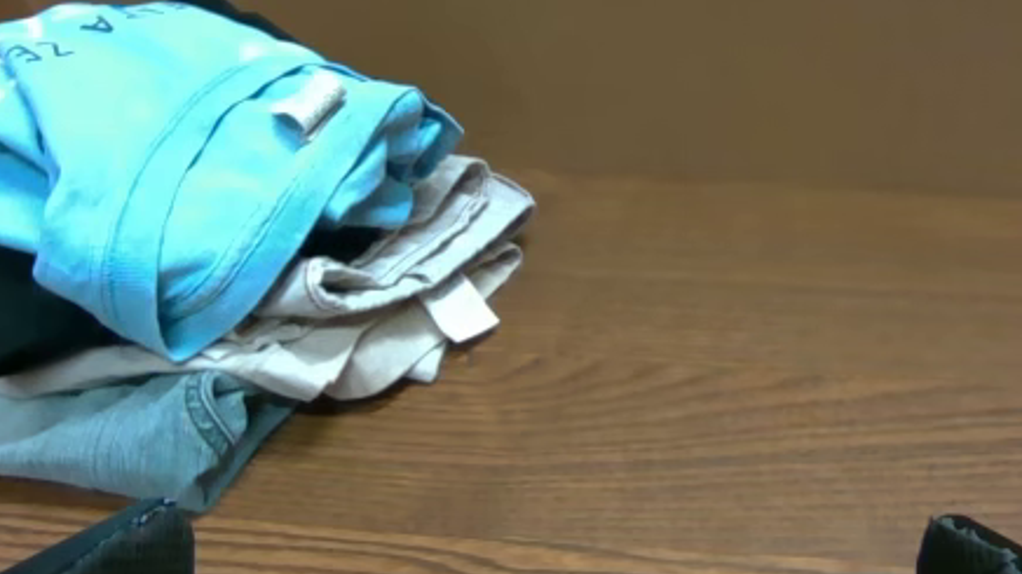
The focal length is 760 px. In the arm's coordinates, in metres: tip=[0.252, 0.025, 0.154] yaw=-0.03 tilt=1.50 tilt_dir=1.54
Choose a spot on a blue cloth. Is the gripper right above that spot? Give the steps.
Blue cloth: pixel (85, 146)
Where the gripper would land: below the image
Error right in the image ≈ -0.184 m
Error up in the image ≈ 0.213 m
Image right, in the arm's axes = (cos(yaw), sin(yaw)) = (cos(-0.03), sin(-0.03)) = (1.000, -0.030)
Image up, in the arm's axes = (-sin(yaw), cos(yaw)) = (0.030, 1.000)
Move = error right · image right + error up · image up = -0.184 · (1.000, -0.030) + 0.213 · (0.030, 1.000) = (-0.178, 0.219) m
New position = tip + move = (0.252, 0.025) + (-0.178, 0.219) = (0.074, 0.244) m
Distance to move = √((-0.178)² + 0.219²) = 0.282 m
Lined up (within 0.02 m)? 0.282 ≥ 0.02, so no
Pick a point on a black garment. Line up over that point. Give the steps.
Black garment: pixel (12, 329)
Where the gripper would land: below the image
Error right in the image ≈ -0.206 m
Error up in the image ≈ 0.172 m
Image right, in the arm's axes = (cos(yaw), sin(yaw)) = (cos(-0.03), sin(-0.03)) = (1.000, -0.030)
Image up, in the arm's axes = (-sin(yaw), cos(yaw)) = (0.030, 1.000)
Move = error right · image right + error up · image up = -0.206 · (1.000, -0.030) + 0.172 · (0.030, 1.000) = (-0.201, 0.178) m
New position = tip + move = (0.252, 0.025) + (-0.201, 0.178) = (0.051, 0.203) m
Distance to move = √((-0.201)² + 0.178²) = 0.268 m
Already lined up (within 0.02 m)? 0.268 ≥ 0.02, so no
